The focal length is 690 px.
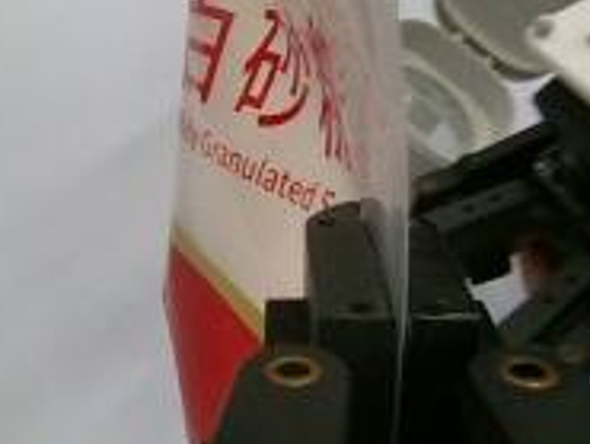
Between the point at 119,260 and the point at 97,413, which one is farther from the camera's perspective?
the point at 119,260

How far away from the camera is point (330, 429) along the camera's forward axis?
2.57 inches

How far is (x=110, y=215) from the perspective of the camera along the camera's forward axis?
33.2 centimetres

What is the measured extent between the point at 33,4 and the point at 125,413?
23.1cm

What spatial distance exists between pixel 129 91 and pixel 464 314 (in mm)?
321

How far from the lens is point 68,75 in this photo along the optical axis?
1.199 ft

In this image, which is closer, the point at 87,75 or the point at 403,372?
the point at 403,372

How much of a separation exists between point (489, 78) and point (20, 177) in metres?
0.223

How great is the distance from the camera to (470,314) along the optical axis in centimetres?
8.2

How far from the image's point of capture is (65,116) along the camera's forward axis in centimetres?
35.2

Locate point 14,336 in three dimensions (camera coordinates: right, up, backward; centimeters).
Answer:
(-11.7, -4.8, -28.7)

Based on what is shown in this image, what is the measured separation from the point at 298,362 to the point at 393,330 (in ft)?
0.044

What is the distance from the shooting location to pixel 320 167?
139 millimetres

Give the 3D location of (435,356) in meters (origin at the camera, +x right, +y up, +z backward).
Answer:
(0.017, -0.016, -0.082)

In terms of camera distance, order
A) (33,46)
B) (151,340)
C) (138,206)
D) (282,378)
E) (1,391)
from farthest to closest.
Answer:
(33,46)
(138,206)
(151,340)
(1,391)
(282,378)

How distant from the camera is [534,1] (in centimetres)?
31.1

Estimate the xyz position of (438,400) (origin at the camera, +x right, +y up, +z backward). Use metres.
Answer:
(0.017, -0.022, -0.083)

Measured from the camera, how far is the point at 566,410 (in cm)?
6.7

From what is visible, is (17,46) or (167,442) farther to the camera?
(17,46)

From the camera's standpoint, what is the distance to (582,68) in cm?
18.8

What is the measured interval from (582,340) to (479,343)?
13.8cm

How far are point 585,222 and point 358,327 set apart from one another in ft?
0.533

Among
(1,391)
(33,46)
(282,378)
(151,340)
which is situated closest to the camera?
(282,378)
